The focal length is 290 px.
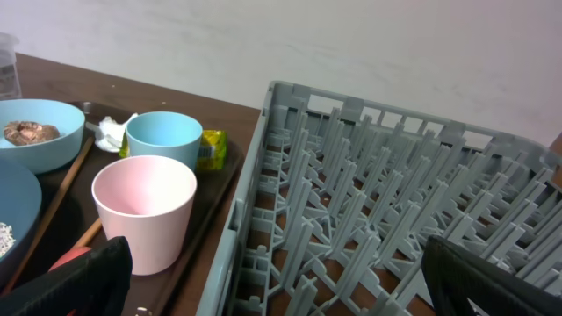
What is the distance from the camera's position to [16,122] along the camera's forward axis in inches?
13.71

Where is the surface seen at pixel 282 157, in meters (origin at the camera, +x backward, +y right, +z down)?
(-0.437, 0.006, 0.001)

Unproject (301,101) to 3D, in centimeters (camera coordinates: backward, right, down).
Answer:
(-49.6, 4.0, -9.6)

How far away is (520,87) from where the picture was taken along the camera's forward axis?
0.545 m

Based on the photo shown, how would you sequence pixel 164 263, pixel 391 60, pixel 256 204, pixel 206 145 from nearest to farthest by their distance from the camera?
pixel 164 263 < pixel 256 204 < pixel 206 145 < pixel 391 60

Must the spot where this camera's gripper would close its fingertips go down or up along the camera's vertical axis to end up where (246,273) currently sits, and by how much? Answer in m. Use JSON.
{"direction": "down", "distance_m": 0.071}

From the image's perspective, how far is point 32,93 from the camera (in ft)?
1.560

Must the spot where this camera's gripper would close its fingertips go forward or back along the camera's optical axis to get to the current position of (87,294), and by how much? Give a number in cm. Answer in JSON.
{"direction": "back", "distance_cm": 2.1}

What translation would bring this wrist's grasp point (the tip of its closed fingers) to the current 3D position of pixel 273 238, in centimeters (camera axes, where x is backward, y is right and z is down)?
(-20.2, -0.5, 5.0)

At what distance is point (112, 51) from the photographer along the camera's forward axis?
0.588 m

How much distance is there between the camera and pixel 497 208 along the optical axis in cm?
40.9

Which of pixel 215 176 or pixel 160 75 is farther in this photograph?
pixel 160 75

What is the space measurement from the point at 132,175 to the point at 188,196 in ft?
0.177

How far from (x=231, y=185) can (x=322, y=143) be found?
182 millimetres

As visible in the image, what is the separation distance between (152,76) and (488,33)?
2.159ft

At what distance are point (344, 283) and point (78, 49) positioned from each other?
677 millimetres

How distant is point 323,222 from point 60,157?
31.5 cm

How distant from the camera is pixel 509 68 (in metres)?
0.531

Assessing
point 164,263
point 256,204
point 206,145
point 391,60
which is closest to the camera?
point 164,263

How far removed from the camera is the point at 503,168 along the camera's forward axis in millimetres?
479

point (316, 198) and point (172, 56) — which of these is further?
point (172, 56)

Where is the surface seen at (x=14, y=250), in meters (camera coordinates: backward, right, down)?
(-0.206, -0.192, 0.069)

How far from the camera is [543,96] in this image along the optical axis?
0.548 meters

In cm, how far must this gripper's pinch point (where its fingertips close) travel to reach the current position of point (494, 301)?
5.8

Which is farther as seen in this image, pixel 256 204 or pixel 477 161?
pixel 477 161

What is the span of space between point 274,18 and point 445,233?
1.475ft

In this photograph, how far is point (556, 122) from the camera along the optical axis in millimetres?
570
